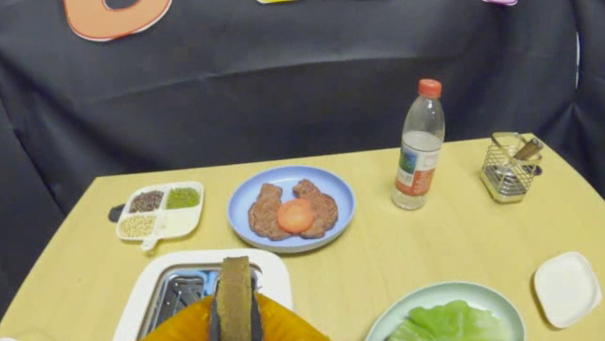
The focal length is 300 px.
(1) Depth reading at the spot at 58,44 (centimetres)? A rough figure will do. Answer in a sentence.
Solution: The camera's distance to the spot at 58,44 comes out to 50 cm.
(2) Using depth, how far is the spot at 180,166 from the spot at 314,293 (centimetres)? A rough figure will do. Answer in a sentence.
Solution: The spot at 314,293 lies at a distance from the spot at 180,166 of about 56 cm.
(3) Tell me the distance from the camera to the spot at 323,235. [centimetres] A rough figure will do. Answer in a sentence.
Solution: From the lens, the spot at 323,235 is about 44 cm away.
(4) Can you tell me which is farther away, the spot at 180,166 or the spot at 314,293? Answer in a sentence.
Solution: Out of the spot at 180,166 and the spot at 314,293, the one further from the camera is the spot at 180,166.
